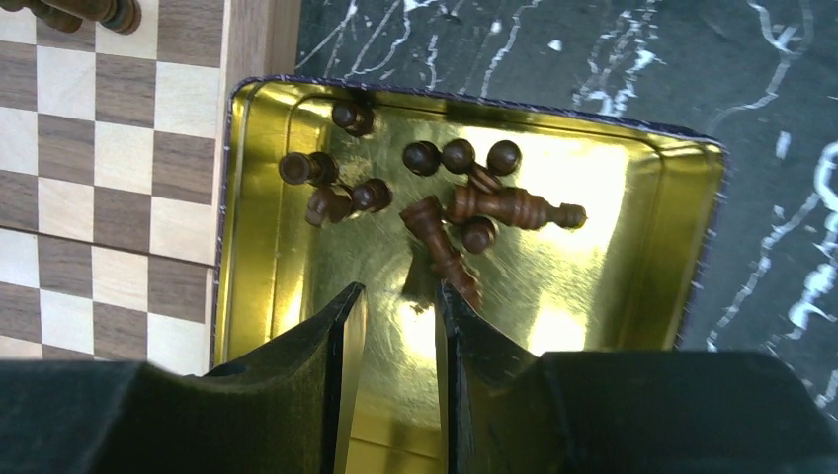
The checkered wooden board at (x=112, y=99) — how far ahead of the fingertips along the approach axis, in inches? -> The along-axis distance from the fingertips to the checkered wooden board at (x=112, y=99) works out to 3.6 in.
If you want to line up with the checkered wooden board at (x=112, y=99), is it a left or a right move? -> The side of the gripper that the checkered wooden board at (x=112, y=99) is on is the left.
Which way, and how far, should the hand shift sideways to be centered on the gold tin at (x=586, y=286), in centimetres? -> In the left-right direction, the gold tin at (x=586, y=286) is displaced from the claw by 8.3 cm to the right.
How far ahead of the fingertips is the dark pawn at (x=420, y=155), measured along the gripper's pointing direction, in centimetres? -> The fingertips would draw even with the dark pawn at (x=420, y=155) after a forward move of 5.1 cm.
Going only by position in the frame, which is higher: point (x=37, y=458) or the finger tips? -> In the frame, the finger tips appear higher than point (x=37, y=458).
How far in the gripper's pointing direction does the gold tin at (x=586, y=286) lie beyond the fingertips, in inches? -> Ignoring sideways offset, the gold tin at (x=586, y=286) is ahead of the fingertips along the tool axis by 1.0 in.
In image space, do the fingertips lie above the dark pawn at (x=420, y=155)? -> No.
